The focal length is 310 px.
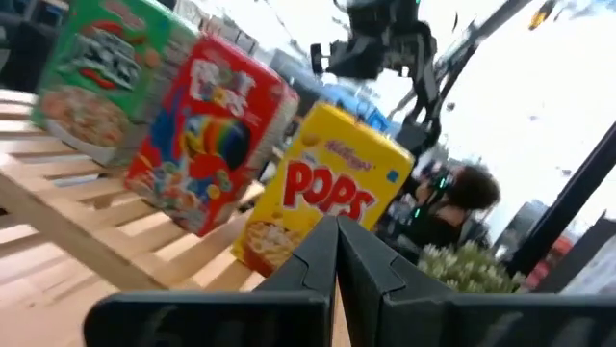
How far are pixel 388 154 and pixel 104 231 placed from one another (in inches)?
6.64

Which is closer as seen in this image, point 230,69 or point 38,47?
point 230,69

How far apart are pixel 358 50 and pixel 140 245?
0.40 m

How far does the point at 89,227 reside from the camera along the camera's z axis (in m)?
0.17

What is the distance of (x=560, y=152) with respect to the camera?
134.99 inches

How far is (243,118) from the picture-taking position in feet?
0.65

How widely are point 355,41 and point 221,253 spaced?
1.274 ft

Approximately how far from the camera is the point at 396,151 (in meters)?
0.19

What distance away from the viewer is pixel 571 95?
334.4 centimetres

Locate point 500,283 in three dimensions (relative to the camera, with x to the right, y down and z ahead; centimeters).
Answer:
(30.6, 17.4, 49.8)

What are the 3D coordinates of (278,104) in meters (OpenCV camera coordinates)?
(-0.020, -0.045, 0.197)

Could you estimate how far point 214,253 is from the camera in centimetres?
20.6

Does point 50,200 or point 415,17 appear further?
point 415,17

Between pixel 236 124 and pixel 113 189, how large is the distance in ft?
0.31

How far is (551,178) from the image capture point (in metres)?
3.44

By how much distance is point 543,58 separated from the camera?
339.0 centimetres

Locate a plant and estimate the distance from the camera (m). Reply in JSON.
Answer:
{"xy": [473, 265], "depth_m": 0.517}

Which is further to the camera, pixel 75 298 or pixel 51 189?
pixel 75 298
